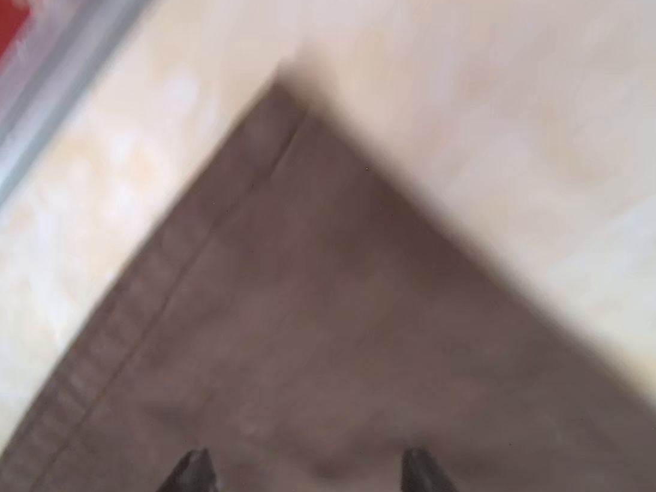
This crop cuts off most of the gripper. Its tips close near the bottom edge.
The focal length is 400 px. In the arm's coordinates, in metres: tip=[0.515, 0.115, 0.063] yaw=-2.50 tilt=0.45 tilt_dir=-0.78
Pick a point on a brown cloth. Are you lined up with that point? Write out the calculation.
Brown cloth: at (299, 334)
Spot straight below the gripper: (314, 393)
Error right in the picture ≈ -0.005 m
Error up in the picture ≈ 0.020 m
Picture right, in the arm's axes = (cos(yaw), sin(yaw)) = (cos(-2.50), sin(-2.50)) = (-0.801, -0.598)
Picture up, in the arm's axes = (-sin(yaw), cos(yaw)) = (0.598, -0.801)
Move = error right × picture right + error up × picture up = -0.005 × (-0.801, -0.598) + 0.020 × (0.598, -0.801) = (0.016, -0.013) m
New position = tip + move = (0.515, 0.115) + (0.016, -0.013) = (0.531, 0.102) m
Length of the move = √(0.016² + (-0.013)²) = 0.021 m
Lined up (within 0.02 m)? 0.021 ≥ 0.02, so no
